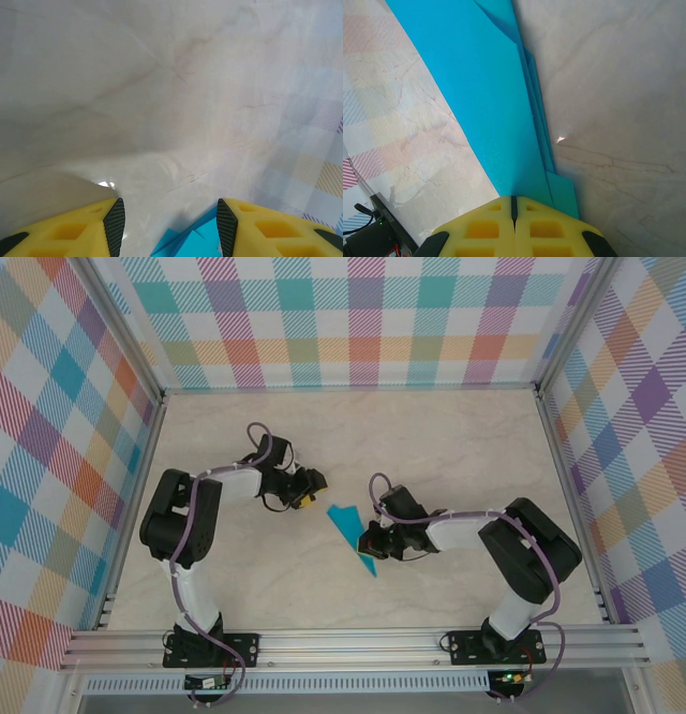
<question>How far away along the pointing direction is the paper @ (481, 91) from the gripper fingertips, in m?</question>
<answer>0.011</answer>
<question>left/right + up/down from the tool axis to the paper @ (481, 91)
In m, please. Count right and up as positive.</question>
<answer>(-0.013, +0.050)</answer>
